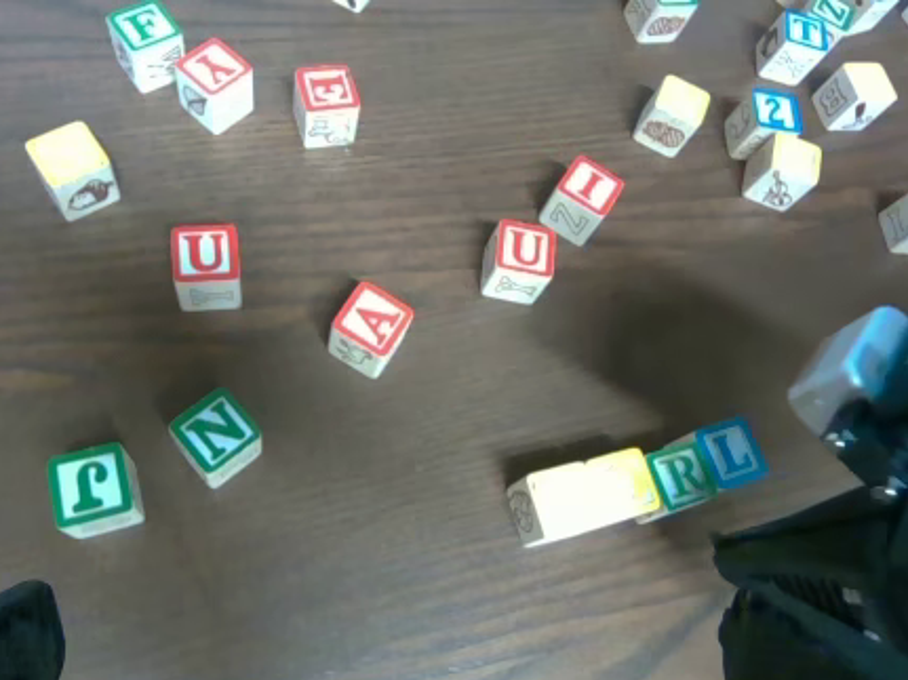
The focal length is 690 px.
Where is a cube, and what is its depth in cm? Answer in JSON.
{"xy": [93, 481], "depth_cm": 27.3}
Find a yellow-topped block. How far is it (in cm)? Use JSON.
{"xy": [66, 150], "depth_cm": 32.4}
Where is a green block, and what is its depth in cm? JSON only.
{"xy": [215, 430], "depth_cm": 28.9}
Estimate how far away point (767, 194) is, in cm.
41.9
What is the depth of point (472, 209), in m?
0.39
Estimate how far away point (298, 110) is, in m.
0.37
